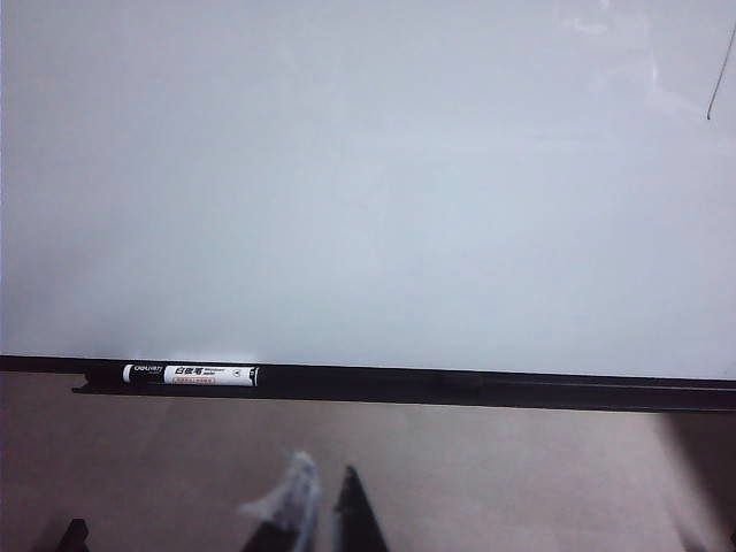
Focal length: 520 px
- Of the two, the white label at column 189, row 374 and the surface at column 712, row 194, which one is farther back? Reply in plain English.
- Of the white label at column 189, row 374 and the surface at column 712, row 194, the camera is farther from the white label at column 189, row 374.
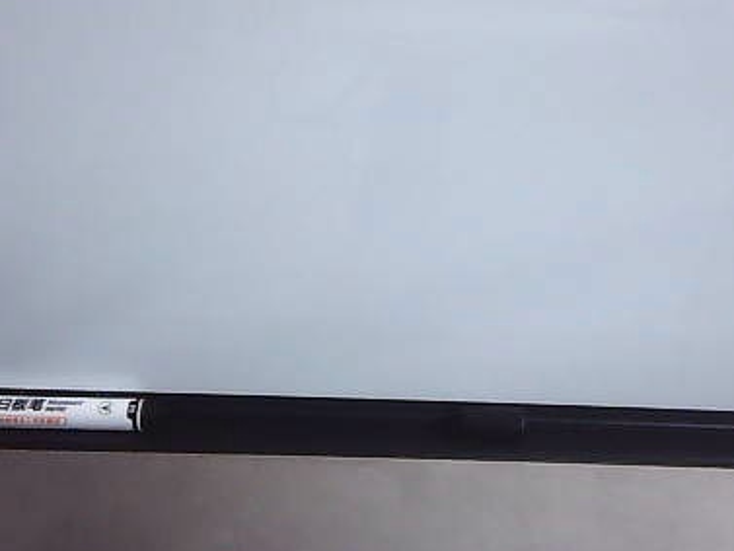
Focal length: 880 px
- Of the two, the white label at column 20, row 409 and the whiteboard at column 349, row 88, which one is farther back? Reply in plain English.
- Of the white label at column 20, row 409 and the whiteboard at column 349, row 88, the camera is farther from the white label.
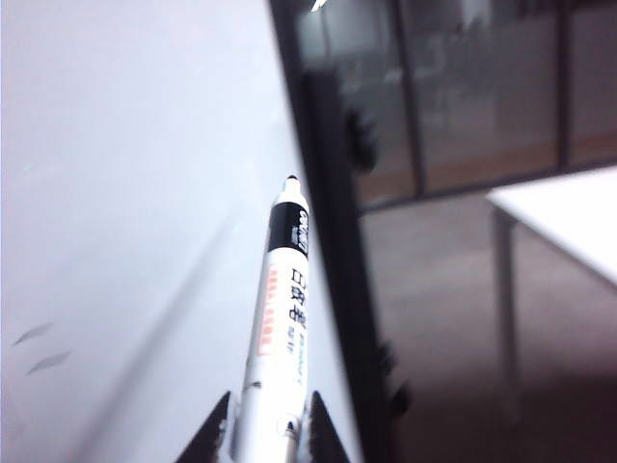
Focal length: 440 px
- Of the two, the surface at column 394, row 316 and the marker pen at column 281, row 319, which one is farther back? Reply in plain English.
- Of the surface at column 394, row 316 and the marker pen at column 281, row 319, the camera is farther from the surface at column 394, row 316.
